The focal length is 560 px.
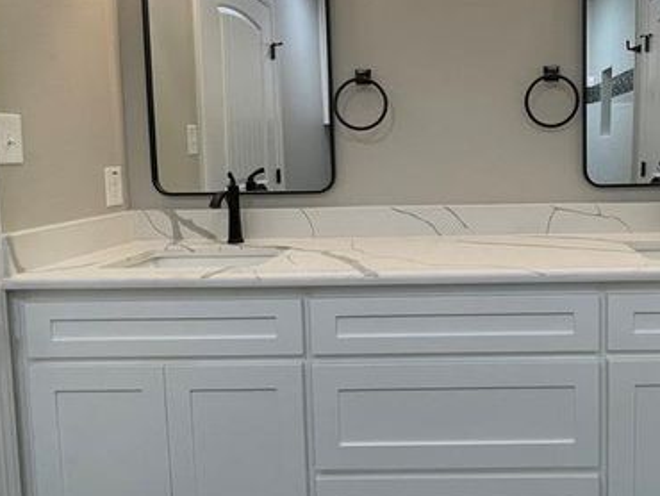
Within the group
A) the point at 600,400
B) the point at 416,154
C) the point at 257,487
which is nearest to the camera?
the point at 600,400

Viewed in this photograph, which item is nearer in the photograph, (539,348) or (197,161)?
(539,348)

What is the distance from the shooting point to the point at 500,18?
168 cm

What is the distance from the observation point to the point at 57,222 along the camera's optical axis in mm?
1789

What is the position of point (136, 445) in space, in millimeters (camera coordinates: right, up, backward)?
(-439, -469, -1608)

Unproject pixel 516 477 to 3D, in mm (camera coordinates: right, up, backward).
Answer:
(476, -565, -1399)

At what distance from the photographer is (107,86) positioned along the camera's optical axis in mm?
1957

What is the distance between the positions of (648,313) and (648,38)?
91cm

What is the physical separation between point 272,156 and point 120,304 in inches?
25.8

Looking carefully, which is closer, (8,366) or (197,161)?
(8,366)

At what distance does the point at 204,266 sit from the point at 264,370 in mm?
412

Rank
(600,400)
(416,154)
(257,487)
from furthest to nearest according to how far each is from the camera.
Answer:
(416,154), (257,487), (600,400)

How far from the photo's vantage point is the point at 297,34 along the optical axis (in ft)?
6.05

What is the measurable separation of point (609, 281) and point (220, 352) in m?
0.97

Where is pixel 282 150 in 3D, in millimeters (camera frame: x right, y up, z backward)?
(-132, 332, -1927)

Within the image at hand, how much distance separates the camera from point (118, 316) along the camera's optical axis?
5.16ft

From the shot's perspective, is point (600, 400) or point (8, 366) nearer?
point (600, 400)

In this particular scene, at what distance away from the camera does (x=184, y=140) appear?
6.60 ft

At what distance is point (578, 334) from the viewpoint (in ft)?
4.27

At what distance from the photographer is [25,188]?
167 cm

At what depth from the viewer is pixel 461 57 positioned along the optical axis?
1.74 m

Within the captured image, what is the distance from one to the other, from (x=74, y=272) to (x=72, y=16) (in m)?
0.75

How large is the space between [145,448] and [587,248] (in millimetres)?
1269
